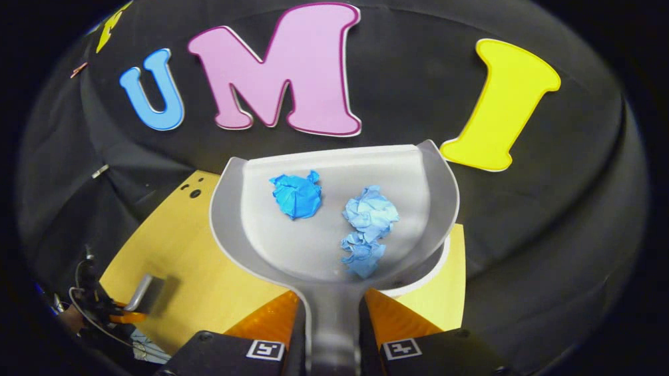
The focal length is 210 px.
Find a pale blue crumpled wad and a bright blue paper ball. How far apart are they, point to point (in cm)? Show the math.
Pale blue crumpled wad: at (368, 227), depth ≈ 16.4 cm
Bright blue paper ball: at (297, 195), depth ≈ 18.3 cm
Offset in the image plane ≈ 6.5 cm
Depth offset = 18.3 - 16.4 = 1.9 cm
Straight-line distance = √(offset in the image plane² + depth offset²) = √(6.5² + 1.9²) = 6.8 cm
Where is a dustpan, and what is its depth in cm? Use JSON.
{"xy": [333, 217], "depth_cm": 17.6}
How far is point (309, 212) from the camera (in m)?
0.178
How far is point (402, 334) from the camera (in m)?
0.075
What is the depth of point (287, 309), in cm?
10.4
